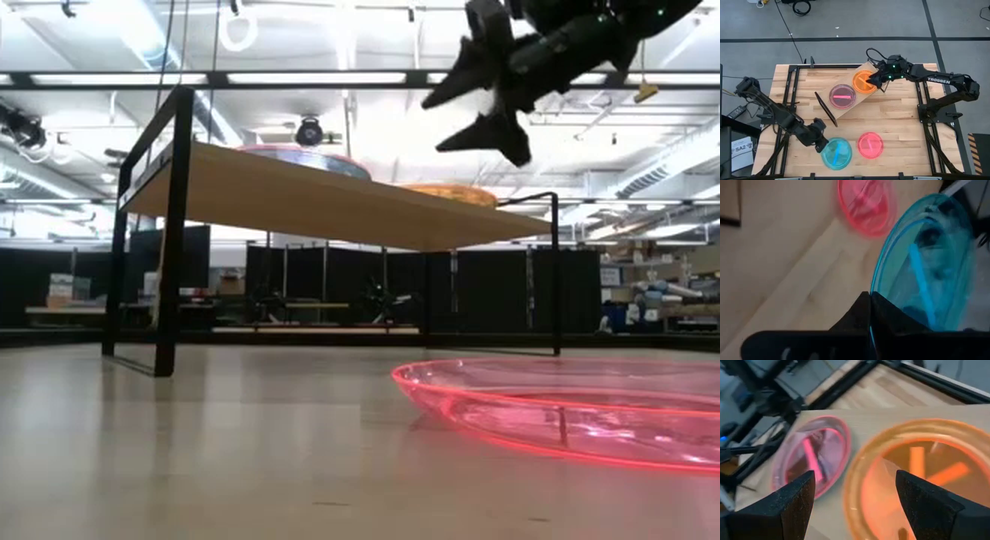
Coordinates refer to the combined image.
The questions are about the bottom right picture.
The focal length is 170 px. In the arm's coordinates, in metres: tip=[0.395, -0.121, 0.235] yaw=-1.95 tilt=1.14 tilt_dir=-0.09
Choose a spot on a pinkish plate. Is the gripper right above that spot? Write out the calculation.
Pinkish plate: at (813, 456)
Spot straight below the gripper: (900, 515)
Error right in the image ≈ -0.115 m
Error up in the image ≈ 0.111 m
Image right, in the arm's axes = (cos(yaw), sin(yaw)) = (cos(-1.95), sin(-1.95)) = (-0.370, -0.929)
Image up, in the arm's axes = (-sin(yaw), cos(yaw)) = (0.929, -0.370)
Move = error right × image right + error up × image up = -0.115 × (-0.370, -0.929) + 0.111 × (0.929, -0.370) = (0.146, 0.066) m
Target = tip + move = (0.395, -0.121) + (0.146, 0.066) = (0.541, -0.055) m
Distance to move = √(0.146² + 0.066²) = 0.160 m
Lined up (within 0.02 m)? 0.160 ≥ 0.02, so no
